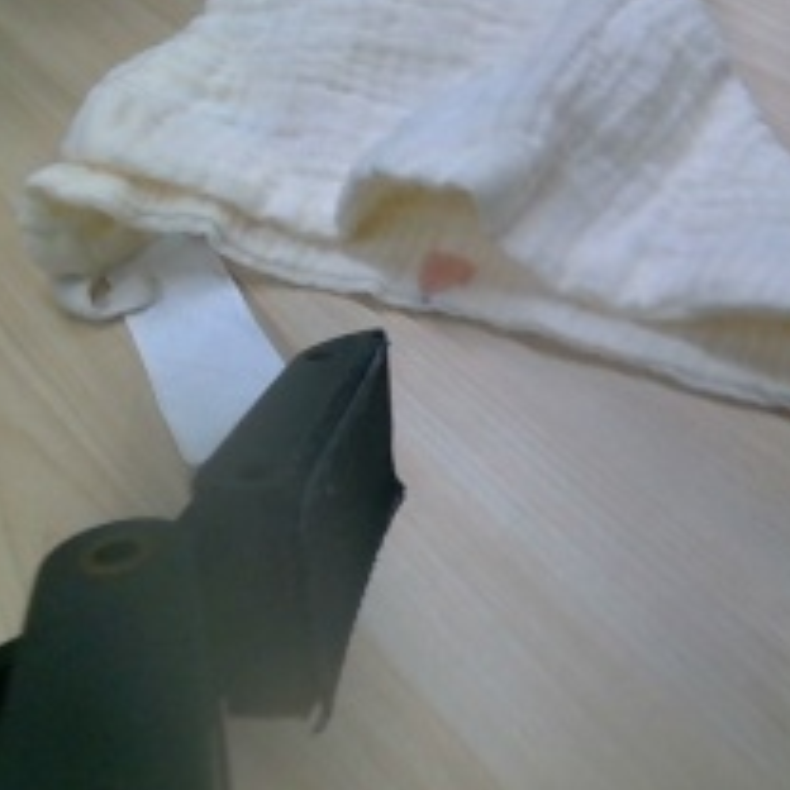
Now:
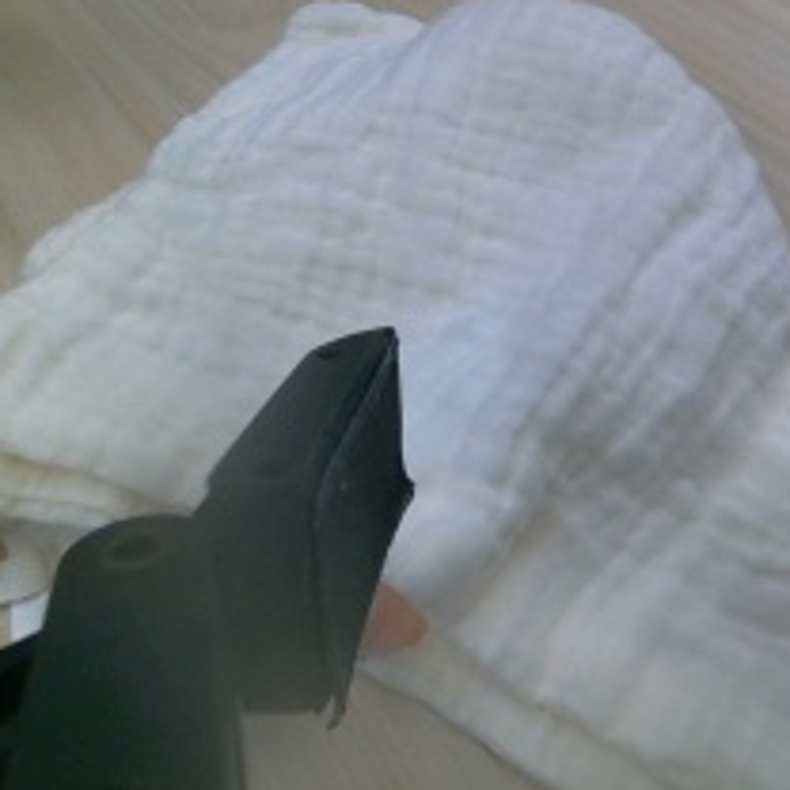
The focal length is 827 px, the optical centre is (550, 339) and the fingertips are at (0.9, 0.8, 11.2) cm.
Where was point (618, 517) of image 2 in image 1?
[607, 181]
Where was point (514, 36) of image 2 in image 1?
out of view
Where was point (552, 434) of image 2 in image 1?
[560, 107]
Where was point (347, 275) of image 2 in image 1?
[385, 57]
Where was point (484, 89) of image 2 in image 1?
out of view
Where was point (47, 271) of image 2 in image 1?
[140, 69]
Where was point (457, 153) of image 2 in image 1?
out of view
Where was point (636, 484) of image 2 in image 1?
[618, 158]
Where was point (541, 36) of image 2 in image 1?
out of view
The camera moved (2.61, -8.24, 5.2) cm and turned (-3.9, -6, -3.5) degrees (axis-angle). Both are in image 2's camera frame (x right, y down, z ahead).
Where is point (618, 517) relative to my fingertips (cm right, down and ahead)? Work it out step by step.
Match in image 1: (607, 181)
Lens distortion: small
With the camera's turn undone = (607, 181) rotated by (3.9, 6, 3.5) degrees = (708, 126)
Parallax in y = 126 - 517 = -391 px
Pixels from centre = 126 - 339 = -213 px
Depth = (focal length * move down - pixels from centre * move ahead) / parallax = (827 * (-8.24) - (-213) * 5.2) / (-391) = (-6814.48 - (-1107.6)) / (-391) = -5706.88 / (-391) = 14.6 cm
Right of the camera = (x - centre x) * depth / focal length = (618 - 550) * 14.6 / 827 = 1.2 cm
Down from the camera = (y - centre y) * depth / focal length = (517 - 339) * 14.6 / 827 = 3.1 cm
From the fingertips = (right, down, depth) - fingertips = (1.2, 3.1, 14.6) - (0.9, 0.8, 11.2) = (0.3, 2.3, 3.4) cm
Would closing now pinch that exact spot? no
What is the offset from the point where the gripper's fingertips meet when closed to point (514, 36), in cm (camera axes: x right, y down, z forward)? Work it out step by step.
Match in image 1: out of view, so can't triangulate
Depth by eye ~ 18.0 cm
Right of the camera = (x - centre x) * depth / focal length = (514 - 550) * 18.0 / 827 = -0.8 cm
Down from the camera = (y - centre y) * depth / focal length = (36 - 339) * 18.0 / 827 = -6.6 cm
From the fingertips = (right, down, depth) - fingertips = (-0.8, -6.6, 18.0) - (0.9, 0.8, 11.2) = (-1.7, -7.4, 6.8) cm
Would closing now pinch that exact spot? no
